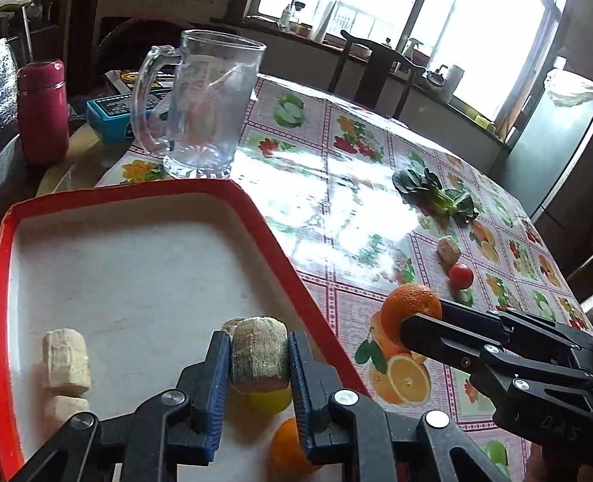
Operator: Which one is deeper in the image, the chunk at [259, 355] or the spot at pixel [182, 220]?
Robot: The spot at pixel [182, 220].
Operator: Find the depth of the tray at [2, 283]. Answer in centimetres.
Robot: 12.5 cm.
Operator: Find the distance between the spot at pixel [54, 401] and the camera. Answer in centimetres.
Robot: 10.1 cm.
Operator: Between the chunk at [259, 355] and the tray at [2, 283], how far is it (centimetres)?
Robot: 17.6 cm.
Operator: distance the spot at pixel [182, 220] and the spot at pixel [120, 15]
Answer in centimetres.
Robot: 174.1 cm.
